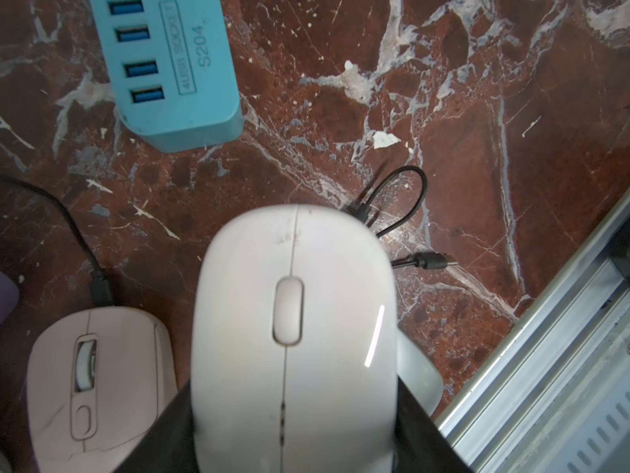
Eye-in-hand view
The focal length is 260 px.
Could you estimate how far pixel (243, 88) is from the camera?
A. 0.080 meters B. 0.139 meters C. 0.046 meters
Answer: B.
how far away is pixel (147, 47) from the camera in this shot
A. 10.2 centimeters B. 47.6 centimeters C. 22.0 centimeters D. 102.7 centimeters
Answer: A.
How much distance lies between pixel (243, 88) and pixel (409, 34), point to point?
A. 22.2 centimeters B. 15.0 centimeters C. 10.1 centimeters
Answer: C.
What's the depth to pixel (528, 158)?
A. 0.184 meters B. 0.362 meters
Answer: A.
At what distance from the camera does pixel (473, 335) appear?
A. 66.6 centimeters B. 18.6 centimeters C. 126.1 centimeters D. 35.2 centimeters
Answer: B.
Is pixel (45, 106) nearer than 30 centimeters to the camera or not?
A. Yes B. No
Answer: A.
